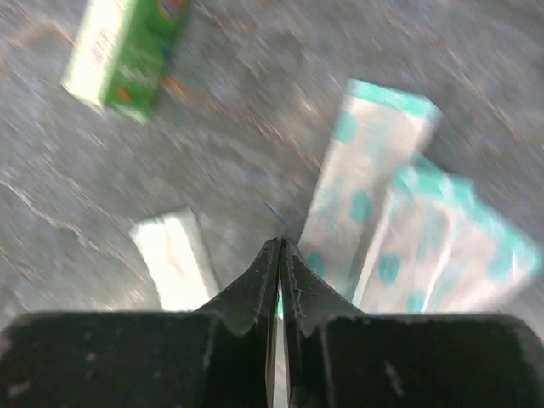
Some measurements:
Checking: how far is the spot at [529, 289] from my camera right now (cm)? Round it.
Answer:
approximately 13 centimeters
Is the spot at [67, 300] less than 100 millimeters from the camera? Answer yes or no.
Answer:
no
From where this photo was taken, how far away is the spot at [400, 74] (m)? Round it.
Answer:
approximately 0.13 meters
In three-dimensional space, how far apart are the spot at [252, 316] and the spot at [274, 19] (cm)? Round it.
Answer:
approximately 12 centimeters
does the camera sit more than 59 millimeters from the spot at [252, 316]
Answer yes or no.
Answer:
yes
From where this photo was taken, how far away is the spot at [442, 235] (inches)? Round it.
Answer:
approximately 5 inches
